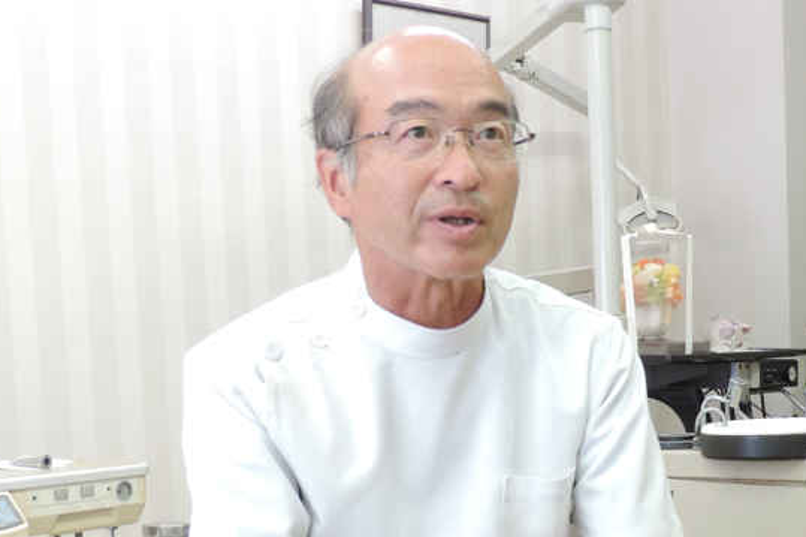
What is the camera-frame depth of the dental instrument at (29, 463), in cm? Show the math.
Opposite edges: (12, 462), (52, 462)
Actual size parallel to the image plane: about 6.3 cm
Size in the image = 52 - 12 = 40 px
Focal length: about 1100 px
Distance from the camera = focal length * actual size / size in the image = 1100 * 6.3 / 40 = 173.2 cm
